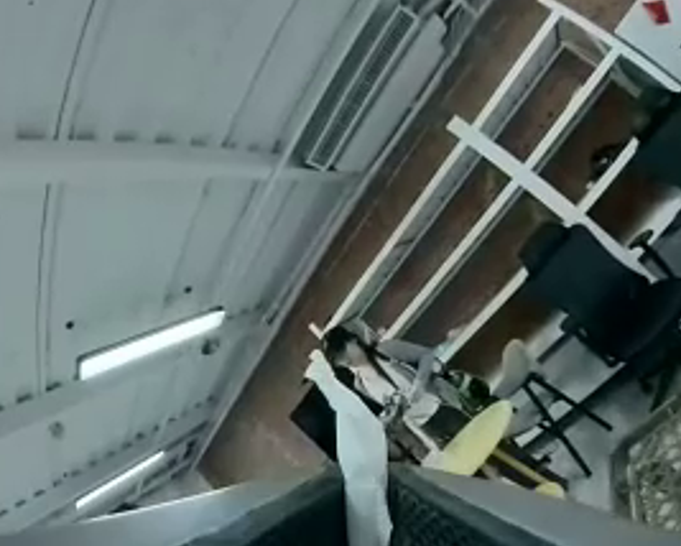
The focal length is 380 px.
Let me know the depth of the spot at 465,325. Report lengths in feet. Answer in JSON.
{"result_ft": 9.9}
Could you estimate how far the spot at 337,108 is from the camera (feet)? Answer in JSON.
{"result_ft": 8.0}
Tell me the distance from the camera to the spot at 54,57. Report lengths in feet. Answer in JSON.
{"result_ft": 4.0}
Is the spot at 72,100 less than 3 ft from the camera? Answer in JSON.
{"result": false}
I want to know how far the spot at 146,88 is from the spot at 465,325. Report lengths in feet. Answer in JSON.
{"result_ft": 8.9}
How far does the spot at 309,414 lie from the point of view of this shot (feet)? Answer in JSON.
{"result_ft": 12.0}
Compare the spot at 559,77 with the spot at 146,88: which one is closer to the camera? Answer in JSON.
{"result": "spot at 146,88"}
